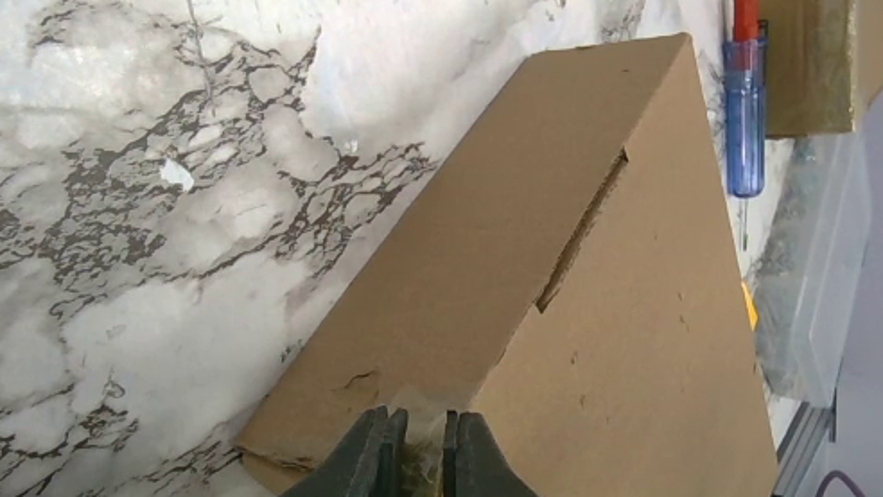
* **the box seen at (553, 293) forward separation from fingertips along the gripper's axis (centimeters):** 4.1
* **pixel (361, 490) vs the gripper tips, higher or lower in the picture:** lower
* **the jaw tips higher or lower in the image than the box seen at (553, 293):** lower
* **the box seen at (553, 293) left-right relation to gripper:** right
